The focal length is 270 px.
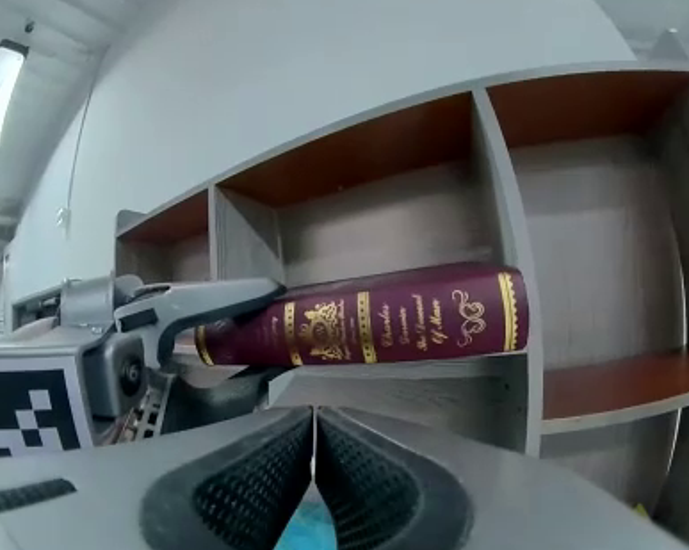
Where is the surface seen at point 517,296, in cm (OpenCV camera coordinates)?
(10.0, 1.2, 14.2)

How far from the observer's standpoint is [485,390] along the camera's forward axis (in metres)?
0.294

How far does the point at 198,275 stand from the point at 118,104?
1014 mm

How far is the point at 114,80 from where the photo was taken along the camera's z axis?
2.836ft

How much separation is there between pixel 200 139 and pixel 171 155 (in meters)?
0.116

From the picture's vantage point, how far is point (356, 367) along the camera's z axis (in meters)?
0.341

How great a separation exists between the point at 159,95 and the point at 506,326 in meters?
1.035

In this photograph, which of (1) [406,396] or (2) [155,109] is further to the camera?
(2) [155,109]

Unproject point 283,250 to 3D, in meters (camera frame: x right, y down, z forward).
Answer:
(-0.098, -0.041, 0.428)

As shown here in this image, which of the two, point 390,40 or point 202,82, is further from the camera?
point 202,82

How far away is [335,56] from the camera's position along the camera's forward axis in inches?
16.47

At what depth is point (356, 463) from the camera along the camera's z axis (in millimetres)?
80

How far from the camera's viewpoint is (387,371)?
0.326 m

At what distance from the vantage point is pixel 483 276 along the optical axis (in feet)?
0.491

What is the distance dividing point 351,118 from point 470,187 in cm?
17.6

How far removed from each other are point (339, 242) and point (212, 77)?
1.896ft

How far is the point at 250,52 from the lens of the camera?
0.502 meters

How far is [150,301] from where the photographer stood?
13.7cm

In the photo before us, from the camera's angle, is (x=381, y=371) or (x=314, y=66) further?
(x=314, y=66)

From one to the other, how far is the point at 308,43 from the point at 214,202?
41.0 centimetres

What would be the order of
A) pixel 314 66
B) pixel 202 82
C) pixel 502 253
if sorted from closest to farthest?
1. pixel 502 253
2. pixel 314 66
3. pixel 202 82

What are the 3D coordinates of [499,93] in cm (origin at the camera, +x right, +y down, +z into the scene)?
(13.8, -15.9, 19.6)

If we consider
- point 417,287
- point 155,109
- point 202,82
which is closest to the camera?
point 417,287
